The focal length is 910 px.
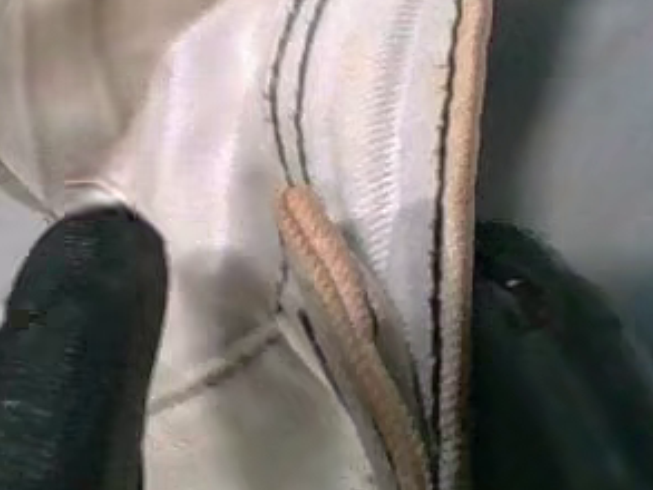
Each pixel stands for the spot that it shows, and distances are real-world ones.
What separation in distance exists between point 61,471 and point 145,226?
0.107ft

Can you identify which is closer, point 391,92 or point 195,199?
point 391,92

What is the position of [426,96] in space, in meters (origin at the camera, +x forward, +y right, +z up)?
(0.079, 0.009, 0.013)

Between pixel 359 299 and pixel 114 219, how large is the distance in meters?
0.028

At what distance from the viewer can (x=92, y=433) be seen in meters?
0.063

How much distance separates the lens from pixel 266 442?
0.123m

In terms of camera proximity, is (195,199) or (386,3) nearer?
(386,3)

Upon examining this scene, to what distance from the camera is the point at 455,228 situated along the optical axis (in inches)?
2.92

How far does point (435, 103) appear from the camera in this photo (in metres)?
0.078

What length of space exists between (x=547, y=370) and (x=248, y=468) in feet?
0.217

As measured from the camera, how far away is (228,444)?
0.413 ft

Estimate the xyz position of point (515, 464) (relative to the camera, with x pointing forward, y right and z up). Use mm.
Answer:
(68, 13, -16)

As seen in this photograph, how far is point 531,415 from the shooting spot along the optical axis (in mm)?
67

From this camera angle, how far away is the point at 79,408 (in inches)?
2.52

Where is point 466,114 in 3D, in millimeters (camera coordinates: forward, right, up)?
(76, 12, 11)

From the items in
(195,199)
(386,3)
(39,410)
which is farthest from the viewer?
(195,199)

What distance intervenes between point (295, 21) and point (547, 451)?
2.67 inches

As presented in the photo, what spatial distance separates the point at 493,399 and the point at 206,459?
0.067 meters

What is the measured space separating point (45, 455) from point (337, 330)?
0.086 ft

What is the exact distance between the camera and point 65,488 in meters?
0.060

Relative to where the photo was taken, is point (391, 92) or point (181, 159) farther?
point (181, 159)

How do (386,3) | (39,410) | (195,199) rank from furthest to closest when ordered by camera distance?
(195,199), (386,3), (39,410)

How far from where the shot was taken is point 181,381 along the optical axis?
12.7cm
